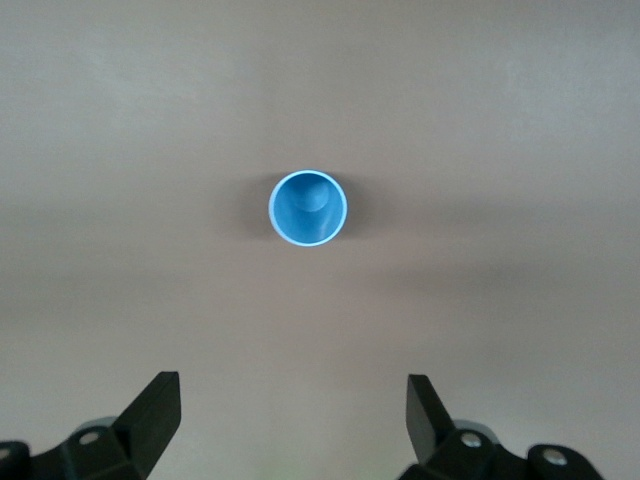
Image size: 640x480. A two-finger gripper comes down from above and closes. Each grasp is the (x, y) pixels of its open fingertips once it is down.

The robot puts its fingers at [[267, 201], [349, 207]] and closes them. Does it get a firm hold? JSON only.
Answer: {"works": true}

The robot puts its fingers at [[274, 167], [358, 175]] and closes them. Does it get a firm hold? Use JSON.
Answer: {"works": false, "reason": "slips"}

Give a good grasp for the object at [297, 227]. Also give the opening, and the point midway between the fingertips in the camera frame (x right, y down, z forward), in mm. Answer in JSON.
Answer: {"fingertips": [[266, 201], [348, 213]], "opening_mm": 90, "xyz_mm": [-16, -38, 423]}

